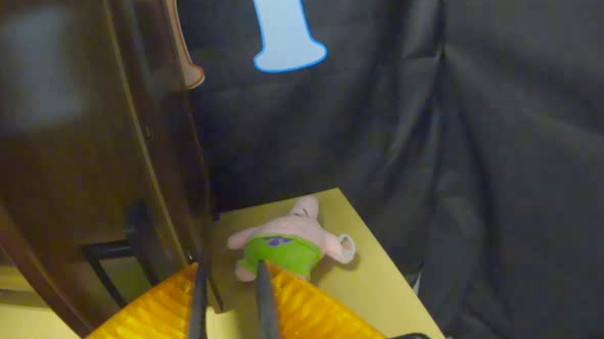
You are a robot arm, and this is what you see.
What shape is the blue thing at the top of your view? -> a stem with a flared, rounded base
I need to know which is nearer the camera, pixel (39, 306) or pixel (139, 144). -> Closer: pixel (139, 144)
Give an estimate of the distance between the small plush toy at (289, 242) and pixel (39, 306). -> ~53.5 centimeters
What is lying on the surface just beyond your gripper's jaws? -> a pink and green plush toy
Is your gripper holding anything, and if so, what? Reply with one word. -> Nothing
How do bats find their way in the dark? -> Many bats make high-pitched calls and listen for the echoes.
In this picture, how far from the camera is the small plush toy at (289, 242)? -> Roughly 51.8 centimeters.
